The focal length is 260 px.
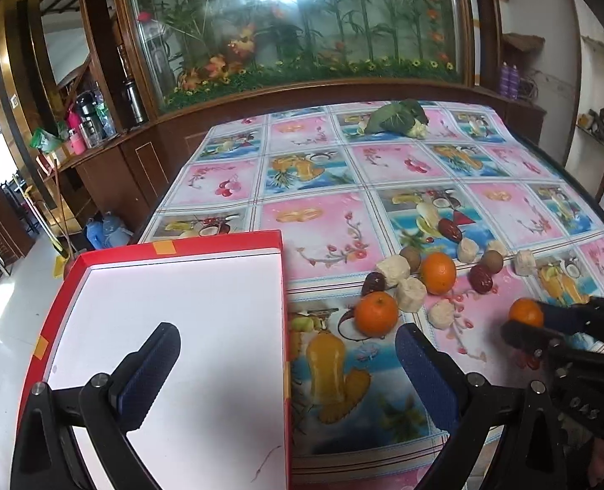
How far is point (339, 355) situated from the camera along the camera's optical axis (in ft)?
0.573

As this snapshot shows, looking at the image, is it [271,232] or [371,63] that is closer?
[271,232]

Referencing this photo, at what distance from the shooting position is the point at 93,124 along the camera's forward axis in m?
1.100

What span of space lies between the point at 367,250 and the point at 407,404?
0.148 m

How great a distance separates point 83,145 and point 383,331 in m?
1.831

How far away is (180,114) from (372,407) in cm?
142.1

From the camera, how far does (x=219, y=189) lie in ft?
1.202

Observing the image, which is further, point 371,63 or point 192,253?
point 371,63

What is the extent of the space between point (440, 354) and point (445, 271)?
0.122 m

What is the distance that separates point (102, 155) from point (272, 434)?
153.8 centimetres

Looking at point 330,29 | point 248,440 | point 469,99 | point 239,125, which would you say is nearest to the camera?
point 248,440

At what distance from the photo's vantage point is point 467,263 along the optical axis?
216 mm

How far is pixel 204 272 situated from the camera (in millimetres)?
237

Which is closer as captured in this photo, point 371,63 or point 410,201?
point 410,201

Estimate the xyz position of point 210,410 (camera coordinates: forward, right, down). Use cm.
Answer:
(14.4, -6.1, 11.4)

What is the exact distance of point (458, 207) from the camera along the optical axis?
0.905ft

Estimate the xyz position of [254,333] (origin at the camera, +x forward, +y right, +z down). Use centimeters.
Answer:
(19.0, -3.6, 6.8)

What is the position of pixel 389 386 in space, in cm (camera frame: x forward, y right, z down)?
(15.1, 6.2, 9.7)

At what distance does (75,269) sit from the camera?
22.7 cm

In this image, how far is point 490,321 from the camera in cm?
16.8

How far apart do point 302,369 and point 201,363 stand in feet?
0.252

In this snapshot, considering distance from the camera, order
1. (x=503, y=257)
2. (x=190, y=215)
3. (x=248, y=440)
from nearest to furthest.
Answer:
(x=248, y=440) → (x=503, y=257) → (x=190, y=215)

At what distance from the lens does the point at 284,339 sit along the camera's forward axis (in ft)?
0.564
